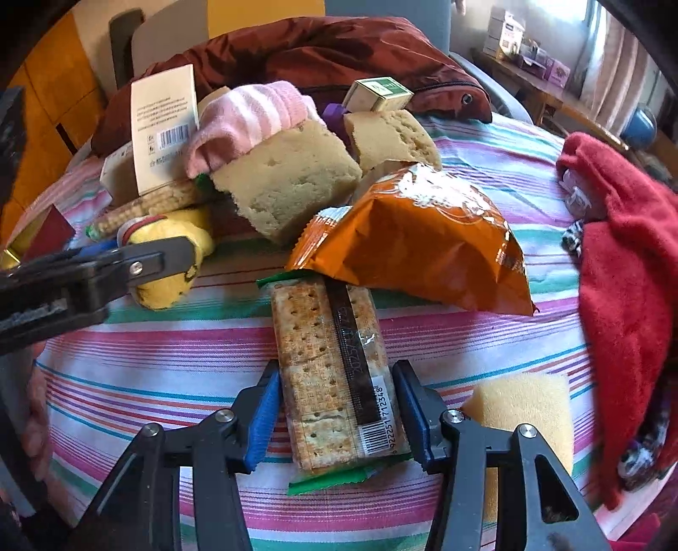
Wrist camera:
lens-to-pixel (343, 466) distance - 90 millimetres.
lens-to-pixel (165, 230) distance - 113 millimetres.
lens-to-pixel (429, 348) distance - 128 millimetres.
lens-to-pixel (190, 311) distance - 139 millimetres.
